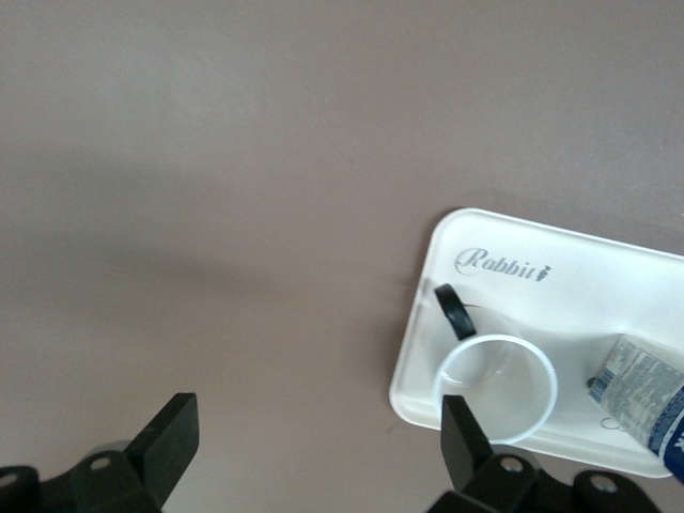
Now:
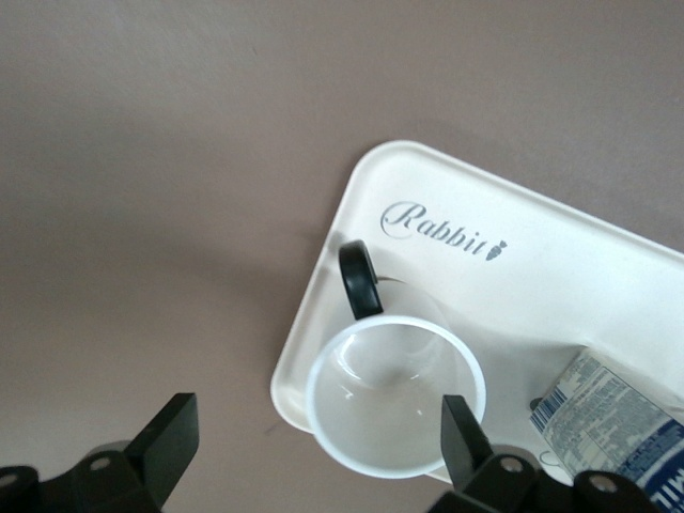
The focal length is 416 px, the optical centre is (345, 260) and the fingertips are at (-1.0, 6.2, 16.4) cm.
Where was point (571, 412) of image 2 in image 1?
[619, 384]
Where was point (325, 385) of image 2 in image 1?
[441, 388]
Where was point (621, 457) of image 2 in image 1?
[659, 411]
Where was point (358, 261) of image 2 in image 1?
[453, 300]
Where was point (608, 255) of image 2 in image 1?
[628, 265]
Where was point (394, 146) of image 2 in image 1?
[460, 213]
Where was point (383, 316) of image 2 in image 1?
[479, 336]
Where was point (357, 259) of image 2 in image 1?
[452, 299]
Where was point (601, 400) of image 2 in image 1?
[639, 373]
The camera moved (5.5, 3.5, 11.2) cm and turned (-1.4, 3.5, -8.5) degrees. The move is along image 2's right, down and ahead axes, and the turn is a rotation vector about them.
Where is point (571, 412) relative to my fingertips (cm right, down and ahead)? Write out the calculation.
Match in image 1: (619, 384)
Lens distortion: small
Without the rotation = (619, 384) rotated by (1.4, -3.5, 8.5) degrees = (563, 404)
Disparity in x = 563 - 571 = -8 px, too small to triangulate
Depth by eye ~ 27.3 cm
Right of the camera ~ 15.0 cm
Down from the camera ~ 10.0 cm
Offset = (right, down, depth) - fingertips = (15.0, 10.0, 27.3) - (-1.0, 6.2, 16.4) = (16.0, 3.8, 10.9) cm
Is that point where the fingertips would close? no
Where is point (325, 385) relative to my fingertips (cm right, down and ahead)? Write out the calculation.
Match in image 1: (441, 388)
Lens distortion: small
Without the rotation = (441, 388) rotated by (1.4, -3.5, 8.5) degrees = (395, 386)
Disparity in x = 395 - 325 = 70 px
Pixels from centre = 395 - 345 = 50 px
Depth = (focal length * move right - pixels from centre * move ahead) / disparity = (416 * 5.5 - 50 * 11.2) / 70 = (2288 - 560) / 70 = 1728 / 70 = 24.7 cm
Right of the camera = (x - centre x) * depth / focal length = (325 - 345) * 24.7 / 416 = -1.2 cm
Down from the camera = (y - centre y) * depth / focal length = (385 - 260) * 24.7 / 416 = 7.4 cm
Offset = (right, down, depth) - fingertips = (-1.2, 7.4, 24.7) - (-1.0, 6.2, 16.4) = (-0.2, 1.2, 8.3) cm
Is that point where the fingertips would close? no
